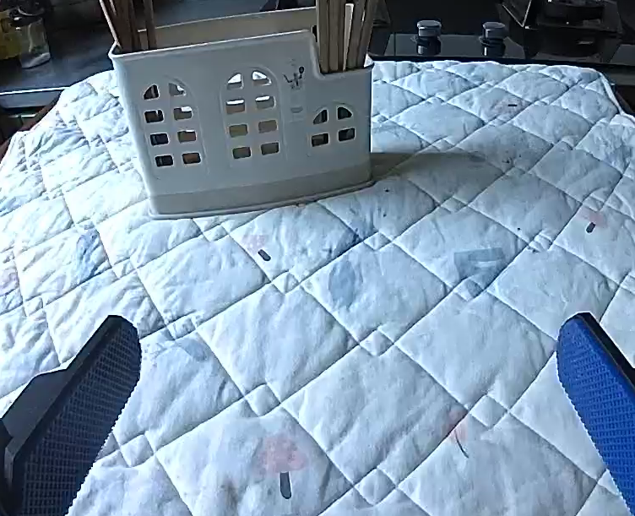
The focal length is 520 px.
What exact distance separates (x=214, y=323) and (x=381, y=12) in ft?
2.349

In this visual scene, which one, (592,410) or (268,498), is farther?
(268,498)

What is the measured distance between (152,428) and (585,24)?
930 millimetres

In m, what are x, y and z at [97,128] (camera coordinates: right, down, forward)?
(-0.264, -0.145, 0.567)

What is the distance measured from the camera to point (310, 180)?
1.398ft

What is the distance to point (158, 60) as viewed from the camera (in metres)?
0.336

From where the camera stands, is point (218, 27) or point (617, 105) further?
point (617, 105)

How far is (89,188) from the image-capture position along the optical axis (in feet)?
1.553

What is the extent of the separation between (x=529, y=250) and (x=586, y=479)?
0.613ft

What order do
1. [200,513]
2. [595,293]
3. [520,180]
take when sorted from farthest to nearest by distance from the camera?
[520,180], [595,293], [200,513]

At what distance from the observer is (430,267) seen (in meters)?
0.366

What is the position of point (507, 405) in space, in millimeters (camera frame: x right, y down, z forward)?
(106, 87, 275)

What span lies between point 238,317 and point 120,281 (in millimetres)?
102

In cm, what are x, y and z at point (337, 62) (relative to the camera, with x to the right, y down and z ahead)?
(1.4, -14.2, 36.2)

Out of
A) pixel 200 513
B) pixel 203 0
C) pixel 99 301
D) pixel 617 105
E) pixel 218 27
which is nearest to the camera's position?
pixel 200 513

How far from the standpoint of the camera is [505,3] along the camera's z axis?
2.969 ft

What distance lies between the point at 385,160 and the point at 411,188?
5.2 cm

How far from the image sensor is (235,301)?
1.159 ft

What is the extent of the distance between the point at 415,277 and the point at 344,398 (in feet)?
0.362

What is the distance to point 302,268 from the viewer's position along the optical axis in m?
0.373

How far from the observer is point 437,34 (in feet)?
2.483

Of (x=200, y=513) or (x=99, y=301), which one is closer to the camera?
(x=200, y=513)

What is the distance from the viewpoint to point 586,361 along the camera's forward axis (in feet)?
0.312
